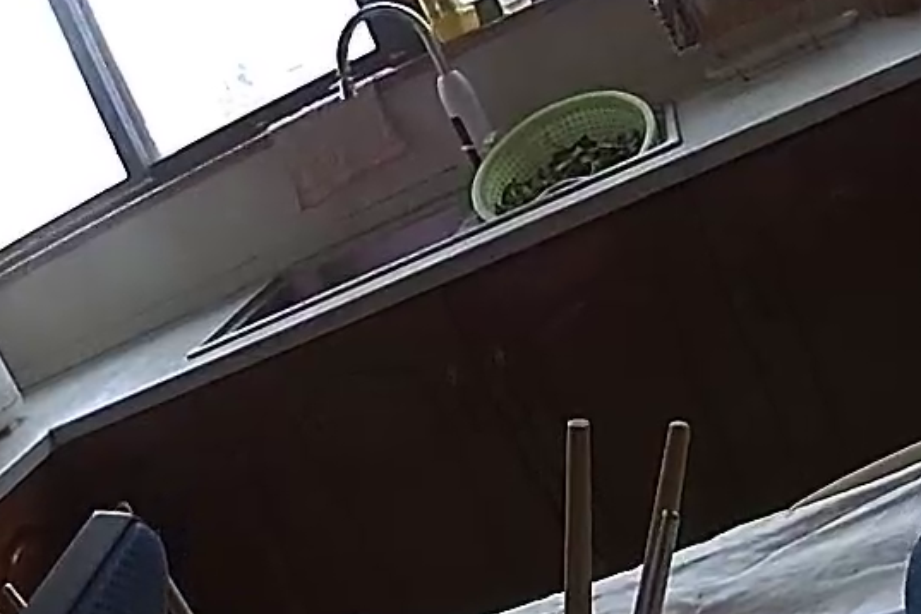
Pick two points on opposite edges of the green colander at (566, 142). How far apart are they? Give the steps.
Actual size ≈ 30.6 cm
Endpoints: (471, 187), (647, 105)
Size in the image = √((647 - 471)² + (187 - 105)²) = 194 px
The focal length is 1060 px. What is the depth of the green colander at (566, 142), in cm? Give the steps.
Distance = focal length × actual size / size in the image = 1060 × 30.6 / 194 = 167.2 cm
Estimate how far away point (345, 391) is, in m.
1.468
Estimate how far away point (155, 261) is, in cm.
208.5
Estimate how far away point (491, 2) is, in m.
1.906
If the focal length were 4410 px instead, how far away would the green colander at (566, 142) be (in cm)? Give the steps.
Distance = focal length × actual size / size in the image = 4410 × 30.6 / 194 = 695.6 cm
